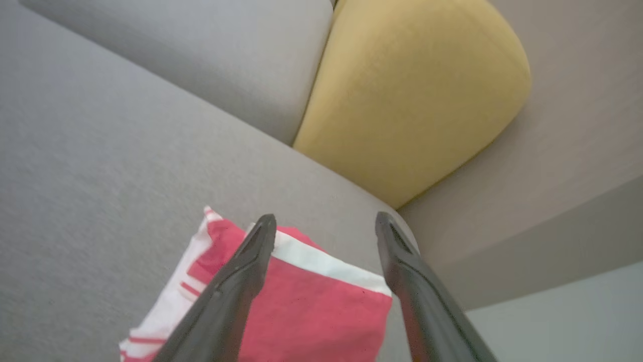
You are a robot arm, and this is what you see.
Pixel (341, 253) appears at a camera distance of 35 cm.
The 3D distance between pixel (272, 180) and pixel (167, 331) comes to 22 cm.
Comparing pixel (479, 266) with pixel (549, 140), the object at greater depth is pixel (479, 266).
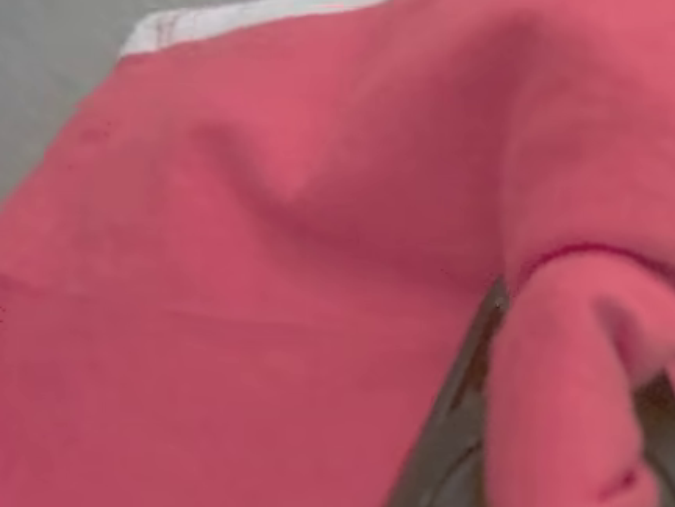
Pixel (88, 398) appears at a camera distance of 17 cm.
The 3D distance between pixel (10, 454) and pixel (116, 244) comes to 4 cm.
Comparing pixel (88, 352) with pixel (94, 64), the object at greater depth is pixel (94, 64).
